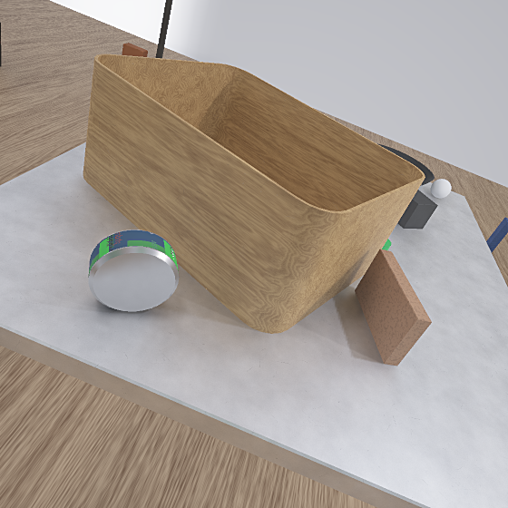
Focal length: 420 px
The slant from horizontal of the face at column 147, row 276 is 90°.
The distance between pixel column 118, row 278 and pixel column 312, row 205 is 0.19 m.
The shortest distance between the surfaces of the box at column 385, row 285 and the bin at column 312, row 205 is 0.01 m.
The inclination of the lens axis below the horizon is 34°.
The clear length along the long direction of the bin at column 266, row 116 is 0.38 m.
